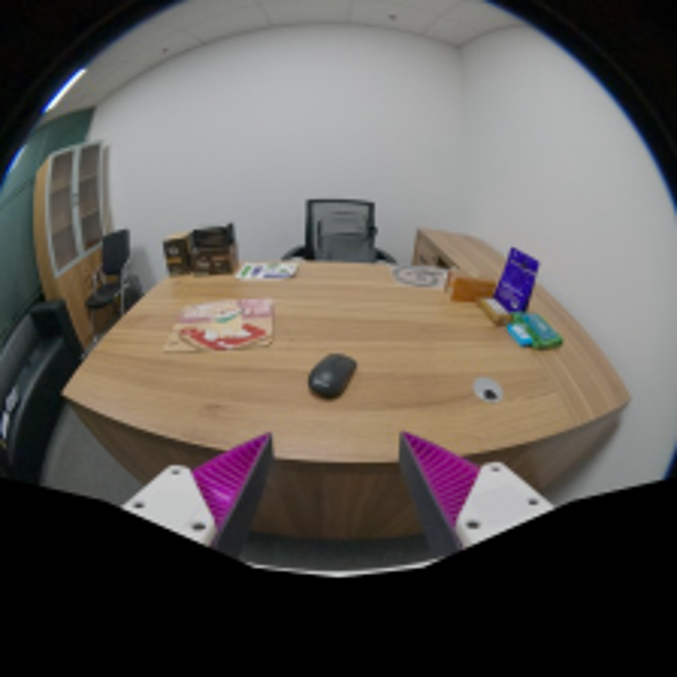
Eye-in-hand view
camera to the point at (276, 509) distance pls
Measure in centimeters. ~53.3 cm
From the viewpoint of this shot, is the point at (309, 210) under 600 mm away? No
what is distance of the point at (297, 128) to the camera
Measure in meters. ~1.434 m
